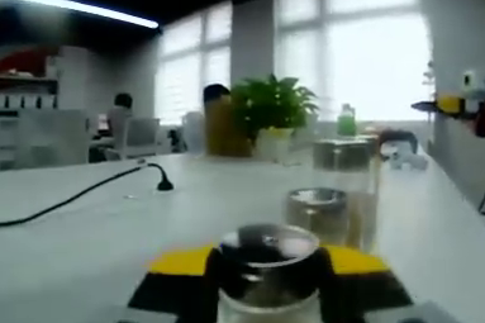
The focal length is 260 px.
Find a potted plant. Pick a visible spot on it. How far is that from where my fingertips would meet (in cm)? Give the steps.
Where the fingertips would meet: pixel (265, 233), depth ≈ 12.4 cm
Potted plant: pixel (272, 107), depth ≈ 107.0 cm
Forward = object depth - fingertip depth = 107.0 - 12.4 = 94.6 cm
Right of the fingertips ≈ 1.1 cm
Down from the fingertips ≈ -15.2 cm
Total distance = √(forward² + right² + down²) = √(94.6² + 1.1² + (-15.2)²) = 95.8 cm
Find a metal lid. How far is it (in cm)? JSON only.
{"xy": [267, 269], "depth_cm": 8.6}
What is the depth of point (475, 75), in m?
0.42
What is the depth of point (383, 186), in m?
0.55
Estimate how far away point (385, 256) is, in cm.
23.8
